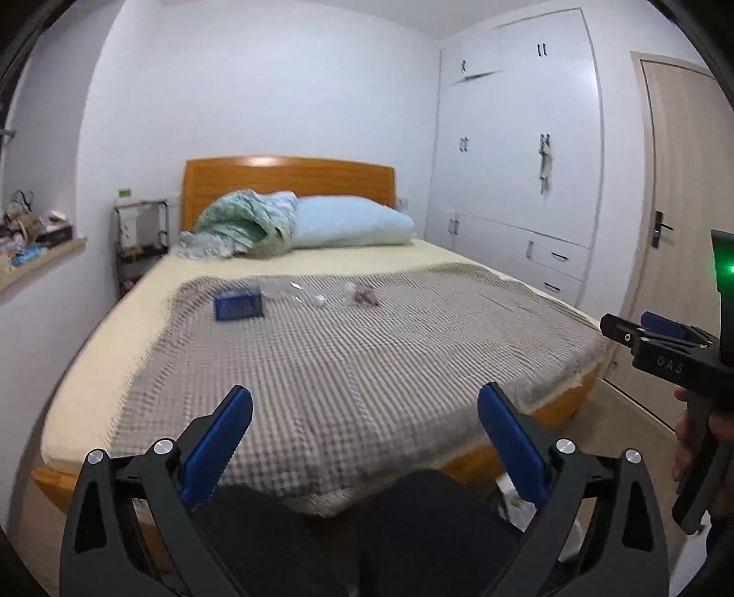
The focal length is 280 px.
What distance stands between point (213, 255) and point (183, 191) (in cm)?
97.6

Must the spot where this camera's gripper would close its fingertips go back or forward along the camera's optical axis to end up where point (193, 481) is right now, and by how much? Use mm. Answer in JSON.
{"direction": "back", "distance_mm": 69}

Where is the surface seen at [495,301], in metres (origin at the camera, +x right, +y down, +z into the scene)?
(0.488, -0.028, 0.964)

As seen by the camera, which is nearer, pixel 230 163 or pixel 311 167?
pixel 230 163

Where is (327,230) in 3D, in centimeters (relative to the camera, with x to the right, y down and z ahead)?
(-20.2, -44.9, 155.1)

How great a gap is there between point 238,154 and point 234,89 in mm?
575

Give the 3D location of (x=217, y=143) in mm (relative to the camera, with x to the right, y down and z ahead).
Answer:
(-1097, -1252, 1648)

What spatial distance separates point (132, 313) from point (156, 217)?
147.6cm

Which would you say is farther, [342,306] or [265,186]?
[265,186]

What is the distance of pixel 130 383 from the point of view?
14.19 inches

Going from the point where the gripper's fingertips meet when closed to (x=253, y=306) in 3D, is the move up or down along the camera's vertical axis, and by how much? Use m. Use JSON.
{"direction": "up", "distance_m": 0.042}

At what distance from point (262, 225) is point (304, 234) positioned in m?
0.320

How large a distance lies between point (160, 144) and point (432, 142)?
95.41 inches

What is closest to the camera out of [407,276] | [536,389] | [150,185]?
[536,389]

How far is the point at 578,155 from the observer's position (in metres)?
1.136

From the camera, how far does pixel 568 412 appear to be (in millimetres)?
860

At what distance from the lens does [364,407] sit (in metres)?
0.418

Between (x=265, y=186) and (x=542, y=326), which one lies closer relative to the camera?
(x=542, y=326)

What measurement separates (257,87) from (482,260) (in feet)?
7.465

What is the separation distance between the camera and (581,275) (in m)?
1.308

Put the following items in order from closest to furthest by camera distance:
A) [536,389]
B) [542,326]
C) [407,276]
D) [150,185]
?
[536,389]
[542,326]
[407,276]
[150,185]

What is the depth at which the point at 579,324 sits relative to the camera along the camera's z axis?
815mm

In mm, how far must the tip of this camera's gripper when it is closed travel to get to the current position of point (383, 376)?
378

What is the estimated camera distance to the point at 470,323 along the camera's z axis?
76.5 cm

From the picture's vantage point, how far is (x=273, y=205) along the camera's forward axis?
129.1cm

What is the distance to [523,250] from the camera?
1691mm

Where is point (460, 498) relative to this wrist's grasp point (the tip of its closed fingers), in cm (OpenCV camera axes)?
(11.1, 18.2, 12.7)
